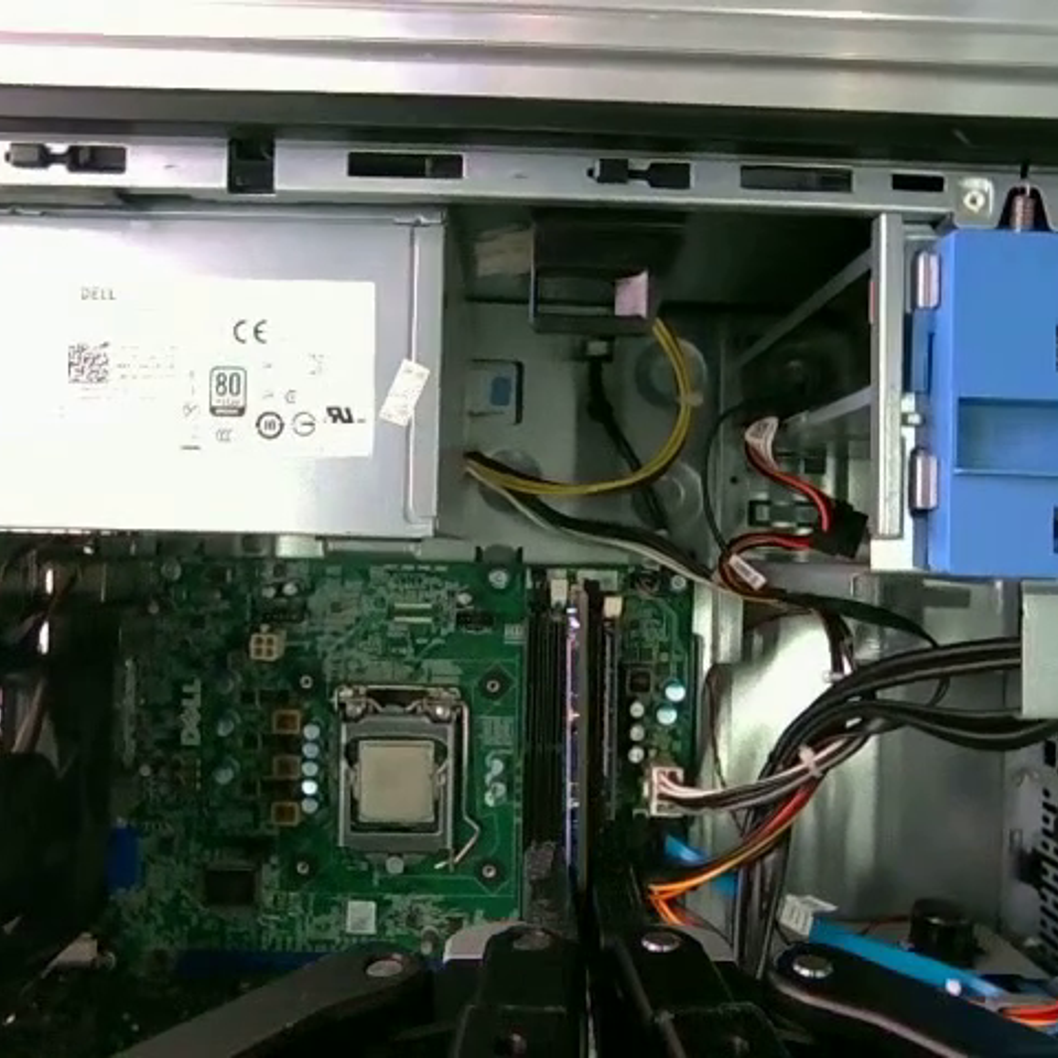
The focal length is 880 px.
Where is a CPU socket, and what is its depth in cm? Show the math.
Pixel: (402, 748)
Opposite edges: (398, 686), (398, 854)
Span in pixels = 854 - 686 = 168 px
Actual span ≈ 6.6 cm
Depth = focal length × actual span / span in pixels = 880 × 6.6 / 168 = 34.6 cm
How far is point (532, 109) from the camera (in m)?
0.20
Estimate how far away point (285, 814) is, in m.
0.34
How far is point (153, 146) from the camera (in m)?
0.20
